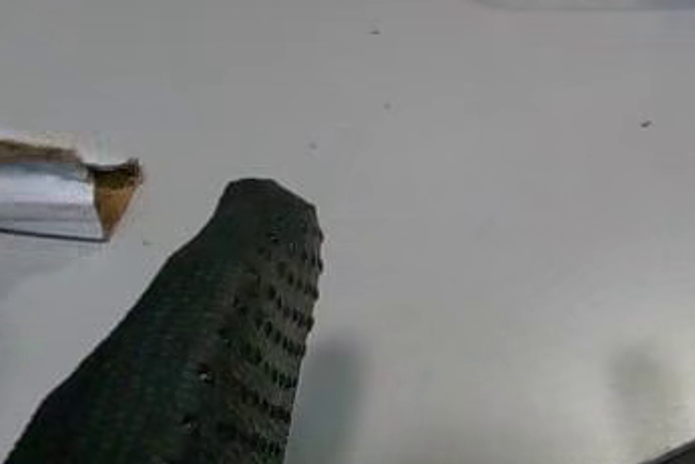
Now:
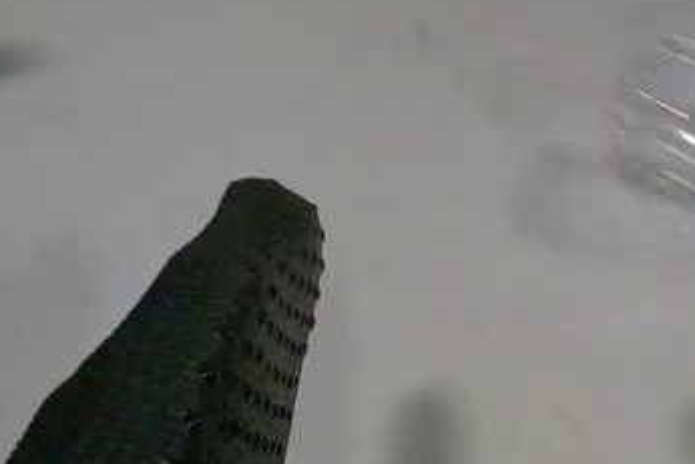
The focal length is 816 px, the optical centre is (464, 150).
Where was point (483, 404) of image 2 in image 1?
[511, 100]
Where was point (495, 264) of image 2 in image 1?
[468, 23]
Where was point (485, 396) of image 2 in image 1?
[510, 96]
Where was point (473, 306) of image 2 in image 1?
[469, 49]
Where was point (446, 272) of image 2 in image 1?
[437, 32]
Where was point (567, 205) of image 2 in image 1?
out of view
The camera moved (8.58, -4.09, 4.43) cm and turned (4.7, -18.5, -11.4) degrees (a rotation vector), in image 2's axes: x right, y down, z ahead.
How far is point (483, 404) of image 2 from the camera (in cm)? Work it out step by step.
Same point in image 1: (511, 100)
Lens distortion: small
Without the rotation = (511, 100) rotated by (-4.7, 18.5, 11.4) degrees = (791, 205)
Disparity in x = 791 - 483 = 308 px
Pixels from centre = 791 - 464 = 327 px
Depth = (focal length * move right - pixels from centre * move ahead) / disparity = (816 * 8.58 - 327 * 4.43) / 308 = (7001.28 - 1448.61) / 308 = 5552.67 / 308 = 18.0 cm
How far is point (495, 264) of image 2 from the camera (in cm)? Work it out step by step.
Same point in image 1: (468, 23)
Lens distortion: small
Without the rotation = (468, 23) rotated by (-4.7, 18.5, 11.4) degrees = (759, 116)
Disparity in x = 759 - 495 = 264 px
Pixels from centre = 759 - 464 = 295 px
Depth = (focal length * move right - pixels from centre * move ahead) / disparity = (816 * 8.58 - 295 * 4.43) / 264 = (7001.28 - 1306.85) / 264 = 5694.43 / 264 = 21.6 cm
